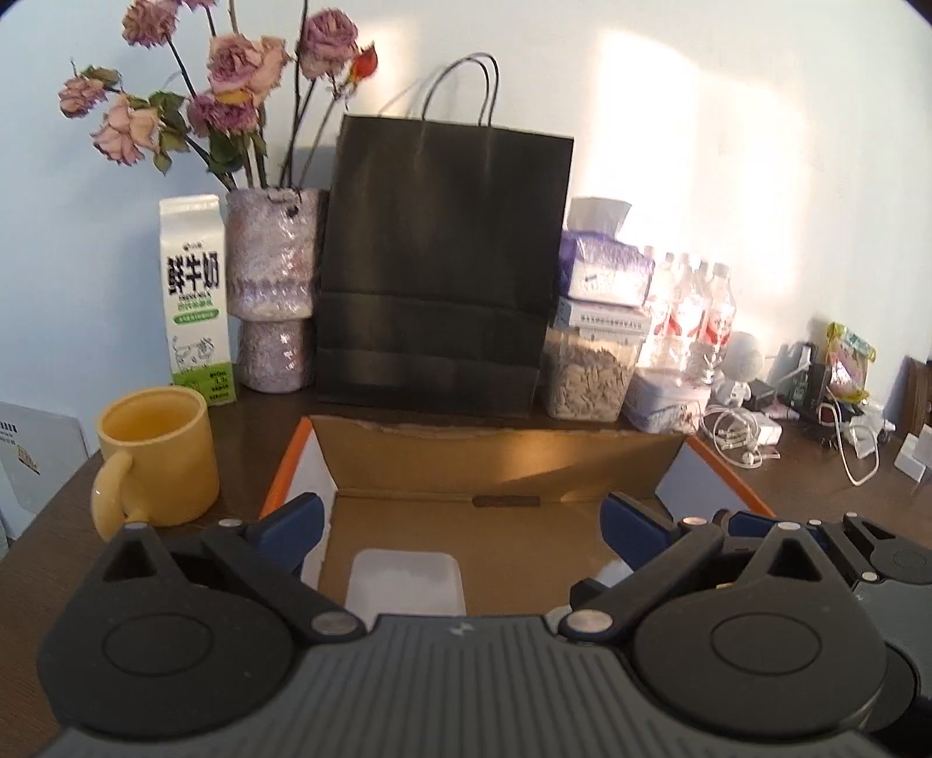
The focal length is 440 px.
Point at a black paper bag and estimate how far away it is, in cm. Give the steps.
Pixel: (444, 219)
Edge pixels: (323, 251), (554, 281)
Size in pixels = √((554 - 323)² + (281 - 251)²) = 233 px
Physical size ≈ 25.2 cm
Distance = focal length × physical size / size in pixels = 440 × 25.2 / 233 = 47.6 cm
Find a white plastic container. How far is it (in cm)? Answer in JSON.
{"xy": [662, 401], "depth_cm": 50.2}
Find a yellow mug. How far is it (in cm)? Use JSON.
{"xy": [160, 477], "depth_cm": 24.6}
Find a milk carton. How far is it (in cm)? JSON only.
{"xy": [192, 264], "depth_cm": 37.1}
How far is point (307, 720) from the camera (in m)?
0.038
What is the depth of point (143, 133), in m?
0.273
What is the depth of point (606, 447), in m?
0.351
